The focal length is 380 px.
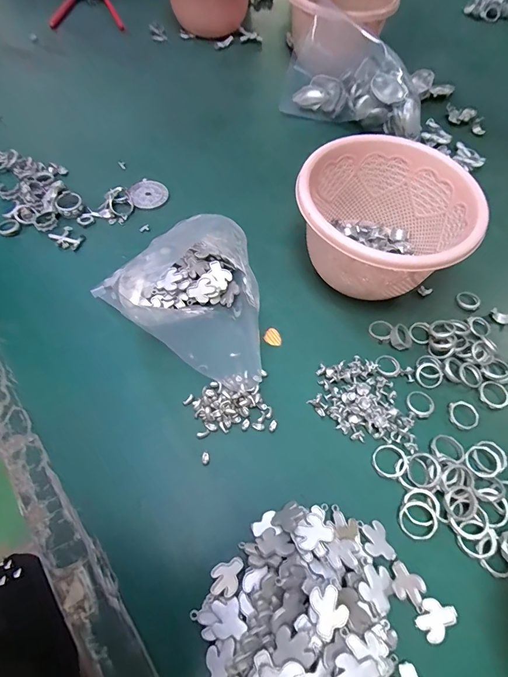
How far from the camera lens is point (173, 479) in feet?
0.906

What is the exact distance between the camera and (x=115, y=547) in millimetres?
253

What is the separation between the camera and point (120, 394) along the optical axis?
12.22 inches

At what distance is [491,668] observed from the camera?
22.3 cm

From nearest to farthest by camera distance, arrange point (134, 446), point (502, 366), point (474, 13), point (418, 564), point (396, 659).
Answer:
point (396, 659), point (418, 564), point (134, 446), point (502, 366), point (474, 13)

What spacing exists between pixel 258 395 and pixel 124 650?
17.9 cm

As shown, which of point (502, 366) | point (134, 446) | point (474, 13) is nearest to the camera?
point (134, 446)

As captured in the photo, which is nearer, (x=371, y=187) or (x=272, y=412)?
(x=272, y=412)

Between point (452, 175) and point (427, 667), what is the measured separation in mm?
362

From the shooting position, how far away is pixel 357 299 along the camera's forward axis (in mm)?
354

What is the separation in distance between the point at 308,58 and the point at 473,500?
1.787 ft

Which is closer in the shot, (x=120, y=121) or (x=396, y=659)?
(x=396, y=659)

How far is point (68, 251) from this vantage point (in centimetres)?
37.7

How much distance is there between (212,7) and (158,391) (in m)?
0.592

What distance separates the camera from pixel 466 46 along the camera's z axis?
0.629 m

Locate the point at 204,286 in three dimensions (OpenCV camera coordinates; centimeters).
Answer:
(-4.5, -4.7, 34.2)

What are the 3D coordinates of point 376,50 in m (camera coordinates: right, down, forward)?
(0.150, -0.352, 0.464)

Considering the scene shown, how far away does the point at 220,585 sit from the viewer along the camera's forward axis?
0.771 feet

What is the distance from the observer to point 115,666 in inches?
8.64

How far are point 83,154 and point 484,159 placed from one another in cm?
68.9

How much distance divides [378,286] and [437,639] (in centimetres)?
24.4

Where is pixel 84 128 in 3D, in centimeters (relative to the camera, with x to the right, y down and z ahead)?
(-31.2, -38.9, 70.0)

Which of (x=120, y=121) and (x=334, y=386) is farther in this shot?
(x=120, y=121)
